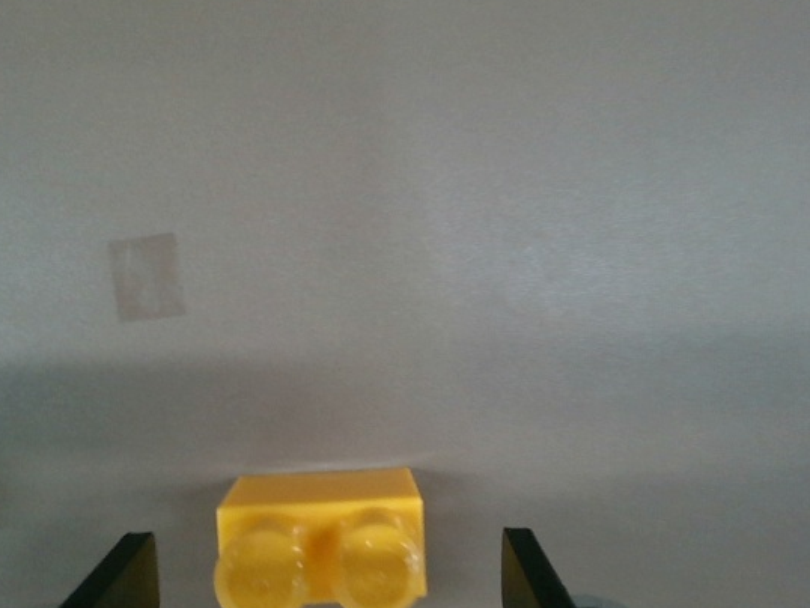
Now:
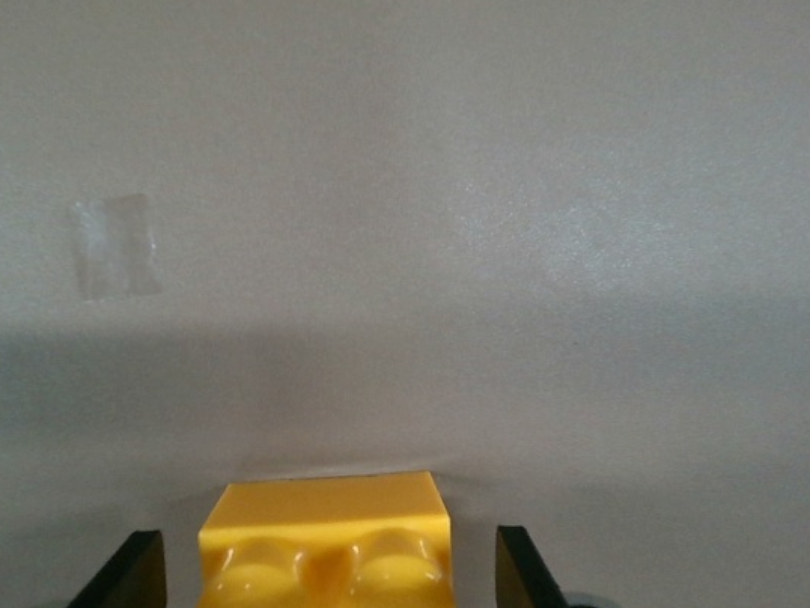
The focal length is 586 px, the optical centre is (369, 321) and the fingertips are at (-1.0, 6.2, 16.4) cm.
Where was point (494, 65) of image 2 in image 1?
[465, 129]
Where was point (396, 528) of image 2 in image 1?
[378, 508]
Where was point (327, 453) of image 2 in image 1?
[322, 452]
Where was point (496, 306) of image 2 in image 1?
[465, 328]
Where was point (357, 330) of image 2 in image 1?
[348, 347]
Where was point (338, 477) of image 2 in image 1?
[331, 471]
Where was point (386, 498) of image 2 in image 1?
[370, 486]
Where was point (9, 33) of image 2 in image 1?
[65, 101]
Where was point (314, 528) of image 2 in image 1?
[310, 507]
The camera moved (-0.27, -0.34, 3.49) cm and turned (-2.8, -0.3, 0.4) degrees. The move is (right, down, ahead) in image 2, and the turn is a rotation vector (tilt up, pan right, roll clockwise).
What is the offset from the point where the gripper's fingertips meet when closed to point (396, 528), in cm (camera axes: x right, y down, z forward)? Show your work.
Same point in image 1: (378, 508)
Lens distortion: small
Without the rotation = (378, 508) rotated by (2.8, 0.3, -0.4) degrees = (382, 477)
Disparity in y = 477 - 528 = -51 px
Pixels from centre = 477 - 321 = 156 px
Depth = (focal length * move down - pixels from centre * move ahead) / disparity = (586 * (-0.34) - 156 * 3.49) / (-51) = (-199.24 - 544.44) / (-51) = -743.68 / (-51) = 14.6 cm
Right of the camera = (x - centre x) * depth / focal length = (396 - 369) * 14.6 / 586 = 0.7 cm
Down from the camera = (y - centre y) * depth / focal length = (528 - 321) * 14.6 / 586 = 5.2 cm
Offset = (right, down, depth) - fingertips = (0.7, 5.2, 14.6) - (-1.0, 6.2, 16.4) = (1.7, -1.0, -1.8) cm
Between the fingers? maybe
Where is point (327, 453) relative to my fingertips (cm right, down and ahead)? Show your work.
Same point in image 1: (322, 452)
Lens distortion: small
Without the rotation = (322, 452) rotated by (2.8, 0.3, -0.4) degrees = (326, 422)
Disparity in y = 422 - 453 = -31 px
Pixels from centre = 422 - 321 = 101 px
Depth = (focal length * move down - pixels from centre * move ahead) / disparity = (586 * (-0.34) - 101 * 3.49) / (-31) = (-199.24 - 352.49) / (-31) = -551.73 / (-31) = 17.8 cm
Right of the camera = (x - centre x) * depth / focal length = (327 - 369) * 17.8 / 586 = -1.3 cm
Down from the camera = (y - centre y) * depth / focal length = (453 - 321) * 17.8 / 586 = 4.0 cm
Offset = (right, down, depth) - fingertips = (-1.3, 4.0, 17.8) - (-1.0, 6.2, 16.4) = (-0.3, -2.2, 1.4) cm
Between the fingers? no
